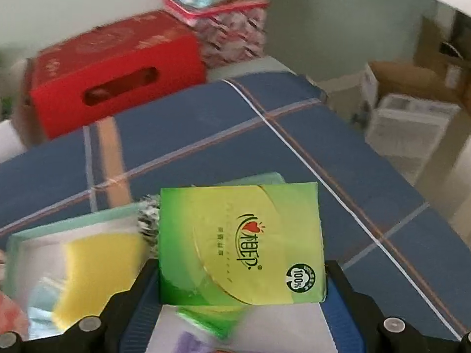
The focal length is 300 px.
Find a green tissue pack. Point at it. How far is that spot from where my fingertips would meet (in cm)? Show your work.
Where the fingertips would meet: pixel (240, 268), depth ≈ 12.9 cm
Green tissue pack: pixel (231, 245), depth ≈ 10.9 cm
Forward = object depth − fingertip depth = 10.9 − 12.9 = -2.0 cm
Right of the fingertips ≈ -0.3 cm
Down from the fingertips ≈ -1.5 cm
Straight-line distance = √(forward² + right² + down²) = √((-2.0)² + (-0.3)² + (-1.5)²) = 2.5 cm
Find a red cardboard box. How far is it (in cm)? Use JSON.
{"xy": [105, 71], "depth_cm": 48.3}
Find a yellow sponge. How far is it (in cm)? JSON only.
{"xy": [102, 265], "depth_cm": 22.5}
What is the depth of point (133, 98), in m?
0.525
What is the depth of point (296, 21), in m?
0.898
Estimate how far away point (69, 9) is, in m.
0.556
